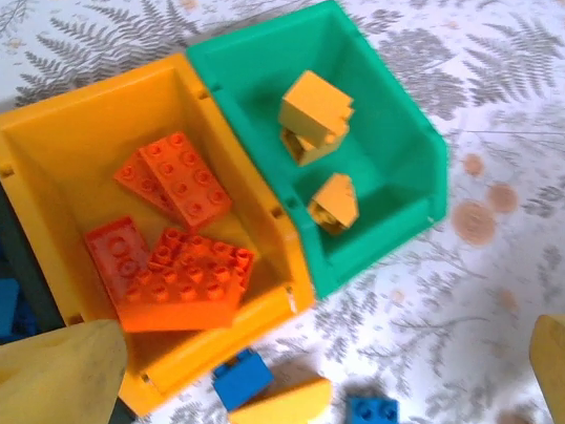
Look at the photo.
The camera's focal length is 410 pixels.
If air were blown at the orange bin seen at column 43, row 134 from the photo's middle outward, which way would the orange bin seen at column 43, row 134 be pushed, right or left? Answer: left
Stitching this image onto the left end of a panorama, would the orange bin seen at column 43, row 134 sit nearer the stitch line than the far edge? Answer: no
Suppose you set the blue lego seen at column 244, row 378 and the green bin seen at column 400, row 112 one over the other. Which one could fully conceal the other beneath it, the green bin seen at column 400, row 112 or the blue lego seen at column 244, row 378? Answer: the green bin
